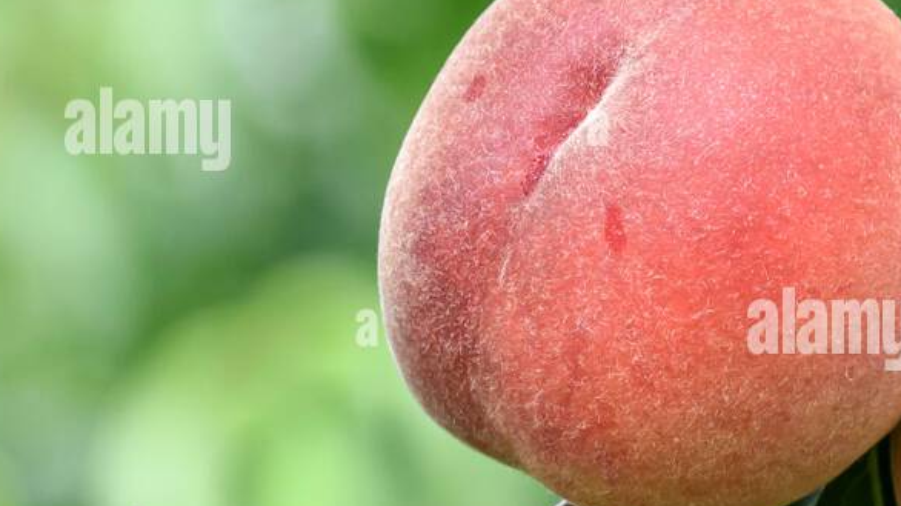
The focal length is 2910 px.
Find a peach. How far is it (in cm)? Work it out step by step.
Location: (678, 228)
Opposite edges: (475, 448), (883, 3)
Size in pixels = √((883 − 475)² + (448 − 3)²) = 604 px
Physical size ≈ 7.3 cm
Depth = focal length × physical size / size in pixels = 2910 × 7.3 / 604 = 35.2 cm
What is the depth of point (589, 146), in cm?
35.0
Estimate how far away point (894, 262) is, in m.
0.356
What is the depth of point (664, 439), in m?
0.348
